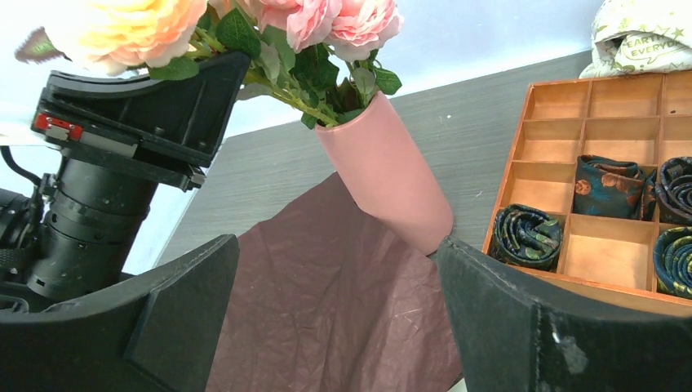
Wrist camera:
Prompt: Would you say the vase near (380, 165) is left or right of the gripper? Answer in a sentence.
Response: Measured against the claw, the vase near (380, 165) lies right.

